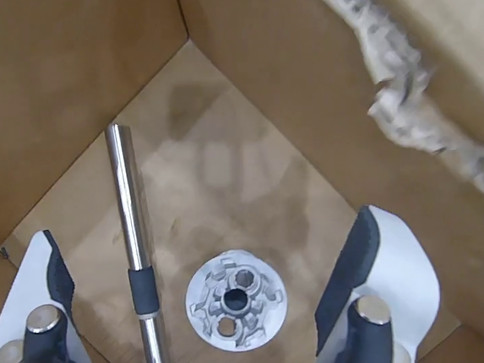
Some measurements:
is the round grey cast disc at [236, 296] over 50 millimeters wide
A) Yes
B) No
A) Yes
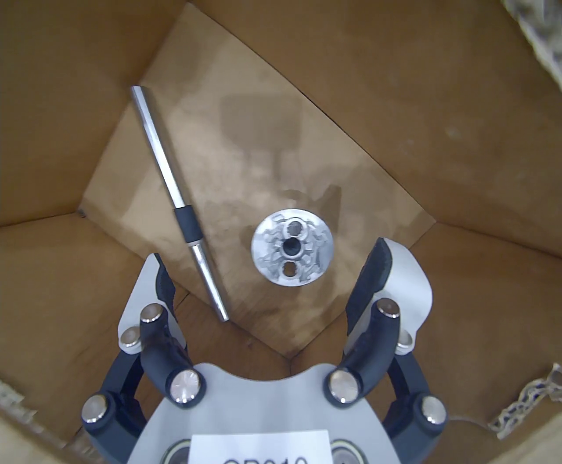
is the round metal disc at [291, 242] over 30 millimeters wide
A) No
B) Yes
B) Yes
